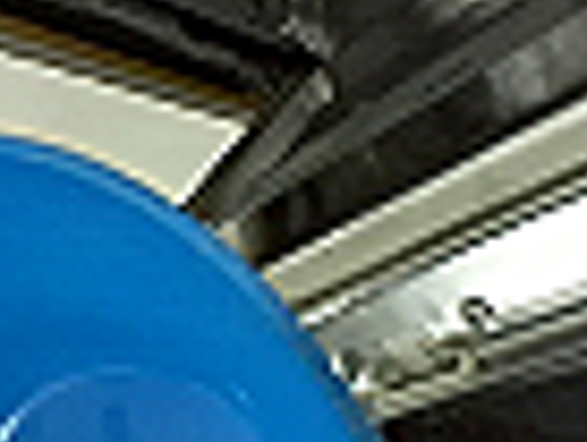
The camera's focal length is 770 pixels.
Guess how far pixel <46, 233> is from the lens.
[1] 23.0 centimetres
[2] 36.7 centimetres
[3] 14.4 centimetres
[3] 14.4 centimetres
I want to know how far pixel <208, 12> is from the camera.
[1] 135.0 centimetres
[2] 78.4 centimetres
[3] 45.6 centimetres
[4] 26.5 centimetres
[2] 78.4 centimetres
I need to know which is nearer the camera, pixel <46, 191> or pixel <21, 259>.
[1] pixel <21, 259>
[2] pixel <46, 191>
[2] pixel <46, 191>
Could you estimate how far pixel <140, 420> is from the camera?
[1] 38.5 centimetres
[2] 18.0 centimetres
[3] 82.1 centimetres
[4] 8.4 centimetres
[2] 18.0 centimetres
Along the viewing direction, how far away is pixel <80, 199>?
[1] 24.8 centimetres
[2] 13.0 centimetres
[2] 13.0 centimetres
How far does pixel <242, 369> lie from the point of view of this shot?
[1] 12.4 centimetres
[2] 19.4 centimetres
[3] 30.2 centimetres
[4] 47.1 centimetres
[1] 12.4 centimetres
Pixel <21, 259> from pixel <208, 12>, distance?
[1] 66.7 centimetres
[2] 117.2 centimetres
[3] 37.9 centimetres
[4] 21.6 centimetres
[1] 66.7 centimetres
